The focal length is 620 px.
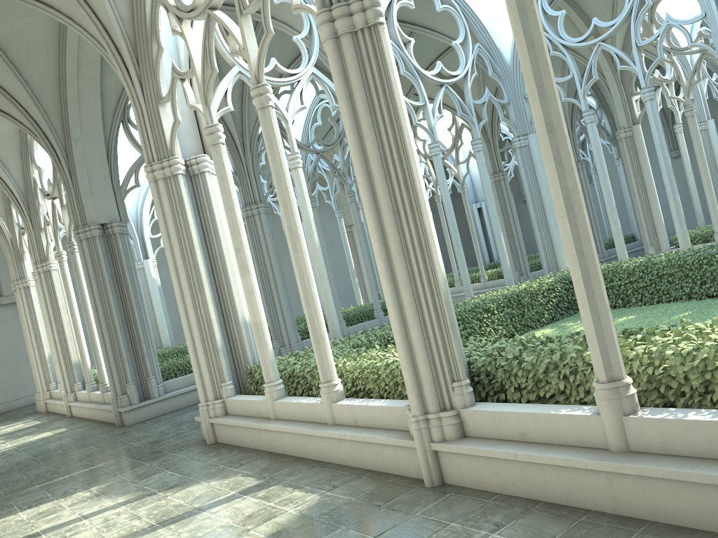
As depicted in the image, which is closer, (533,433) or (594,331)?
(594,331)

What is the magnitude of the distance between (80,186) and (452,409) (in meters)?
10.1

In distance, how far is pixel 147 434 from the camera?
10.7m

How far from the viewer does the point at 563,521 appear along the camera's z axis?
3.98m

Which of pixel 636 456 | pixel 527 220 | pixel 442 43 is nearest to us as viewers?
pixel 636 456

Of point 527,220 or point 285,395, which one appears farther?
point 527,220

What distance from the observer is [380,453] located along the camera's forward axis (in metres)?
5.77

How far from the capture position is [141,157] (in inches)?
535

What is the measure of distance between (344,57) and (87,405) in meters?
12.2

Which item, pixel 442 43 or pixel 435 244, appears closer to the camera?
pixel 435 244

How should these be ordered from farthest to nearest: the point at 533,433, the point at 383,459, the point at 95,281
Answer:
the point at 95,281 → the point at 383,459 → the point at 533,433

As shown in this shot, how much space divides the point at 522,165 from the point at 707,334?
1008cm

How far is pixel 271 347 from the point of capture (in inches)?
304

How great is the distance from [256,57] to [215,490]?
461 cm

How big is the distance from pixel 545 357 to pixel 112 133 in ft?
36.0

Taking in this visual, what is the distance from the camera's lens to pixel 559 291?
40.7 ft

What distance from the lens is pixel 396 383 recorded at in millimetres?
6408

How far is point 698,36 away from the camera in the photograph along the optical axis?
15206 millimetres

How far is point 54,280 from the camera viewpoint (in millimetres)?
16120

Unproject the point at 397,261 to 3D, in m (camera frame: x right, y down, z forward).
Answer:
(0.32, -0.06, 5.15)

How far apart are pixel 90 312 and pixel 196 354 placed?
6381 mm

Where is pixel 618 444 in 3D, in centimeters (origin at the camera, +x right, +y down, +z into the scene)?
(165, 112, 395)

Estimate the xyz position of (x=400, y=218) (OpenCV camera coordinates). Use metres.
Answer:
(0.34, -0.42, 5.17)
